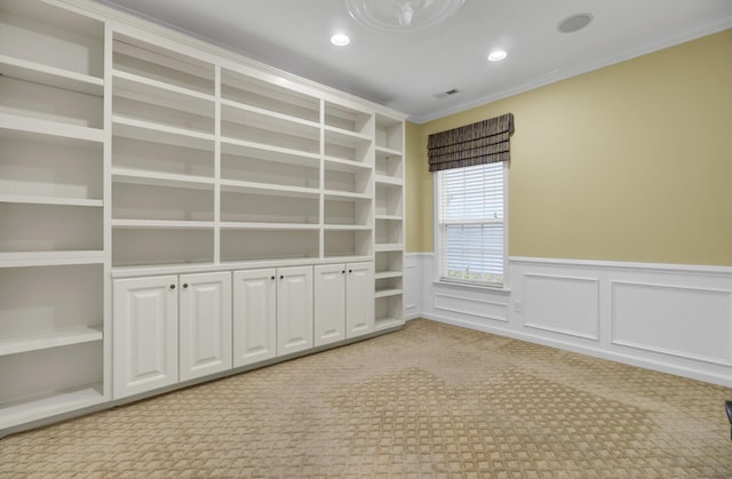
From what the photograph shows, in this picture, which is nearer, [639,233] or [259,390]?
[259,390]

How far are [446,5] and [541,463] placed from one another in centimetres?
245

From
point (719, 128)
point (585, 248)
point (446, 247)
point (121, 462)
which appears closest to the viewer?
point (121, 462)

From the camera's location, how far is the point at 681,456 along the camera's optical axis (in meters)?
1.86

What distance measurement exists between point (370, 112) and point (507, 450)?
127 inches

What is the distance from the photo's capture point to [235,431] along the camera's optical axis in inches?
82.4

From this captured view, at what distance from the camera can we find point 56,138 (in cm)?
226

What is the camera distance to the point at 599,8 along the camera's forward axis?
2.54 metres

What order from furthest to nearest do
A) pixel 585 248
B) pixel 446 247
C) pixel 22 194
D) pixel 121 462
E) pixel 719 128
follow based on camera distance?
pixel 446 247
pixel 585 248
pixel 719 128
pixel 22 194
pixel 121 462

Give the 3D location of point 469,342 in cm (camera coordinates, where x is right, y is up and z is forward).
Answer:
(109, -109, 384)

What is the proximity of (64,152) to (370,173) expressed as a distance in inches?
99.8

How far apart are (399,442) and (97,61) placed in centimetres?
316

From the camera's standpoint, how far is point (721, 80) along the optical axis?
108 inches

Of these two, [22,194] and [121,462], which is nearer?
[121,462]

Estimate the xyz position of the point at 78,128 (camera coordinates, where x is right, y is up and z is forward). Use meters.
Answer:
(-1.76, 0.68, 2.22)

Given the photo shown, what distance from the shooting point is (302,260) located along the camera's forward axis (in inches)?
132

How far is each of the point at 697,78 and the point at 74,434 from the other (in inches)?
193

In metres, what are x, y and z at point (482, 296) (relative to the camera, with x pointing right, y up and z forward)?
(1.37, -0.67, 4.27)

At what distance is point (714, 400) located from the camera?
2484 millimetres

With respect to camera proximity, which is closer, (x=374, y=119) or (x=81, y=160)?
(x=81, y=160)

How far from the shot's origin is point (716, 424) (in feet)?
7.10

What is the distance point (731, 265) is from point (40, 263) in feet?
15.2

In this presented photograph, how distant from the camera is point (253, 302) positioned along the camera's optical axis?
117 inches
